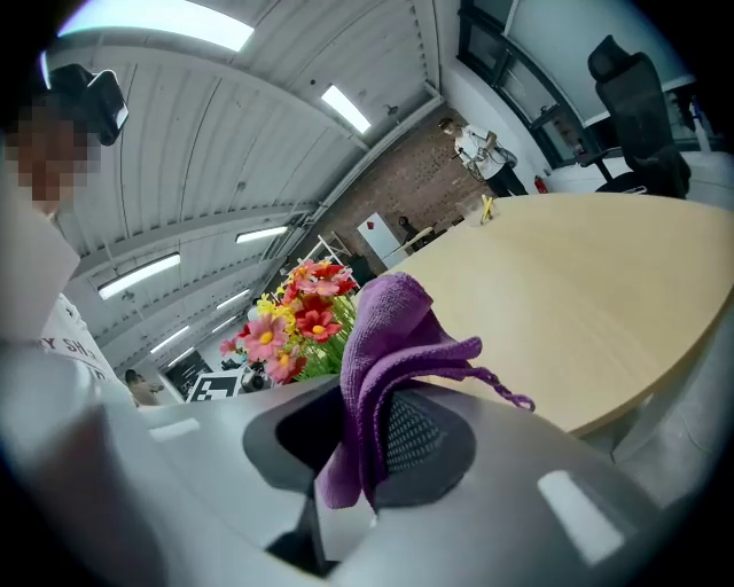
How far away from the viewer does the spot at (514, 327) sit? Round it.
0.16 m, roughly.
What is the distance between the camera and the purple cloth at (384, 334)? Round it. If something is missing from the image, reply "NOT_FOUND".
About 0.08 m.
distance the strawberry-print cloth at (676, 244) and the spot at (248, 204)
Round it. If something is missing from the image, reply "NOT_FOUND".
NOT_FOUND
